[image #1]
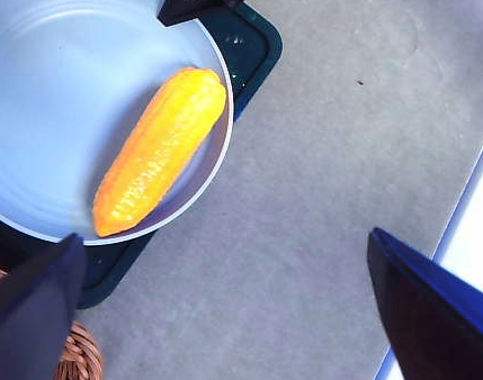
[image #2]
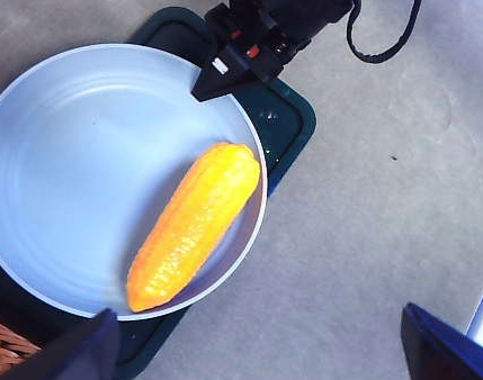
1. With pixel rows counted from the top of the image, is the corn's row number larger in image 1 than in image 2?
No
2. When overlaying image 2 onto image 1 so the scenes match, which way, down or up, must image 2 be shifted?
Up
